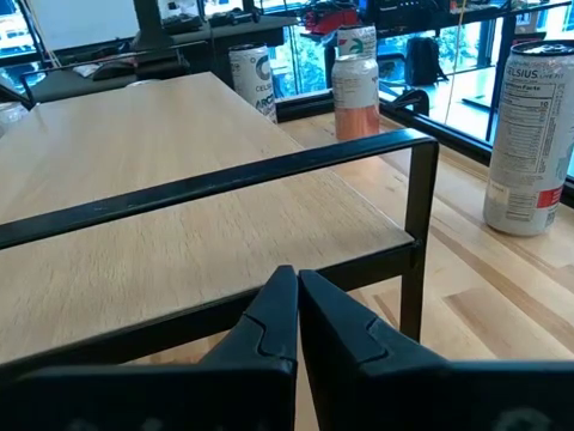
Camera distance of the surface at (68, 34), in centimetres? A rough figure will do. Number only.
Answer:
290
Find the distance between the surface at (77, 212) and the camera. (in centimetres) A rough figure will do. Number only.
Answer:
11
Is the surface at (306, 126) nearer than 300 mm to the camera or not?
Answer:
no
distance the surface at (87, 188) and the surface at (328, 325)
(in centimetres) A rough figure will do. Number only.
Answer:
16
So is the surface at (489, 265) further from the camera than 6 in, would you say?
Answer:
yes
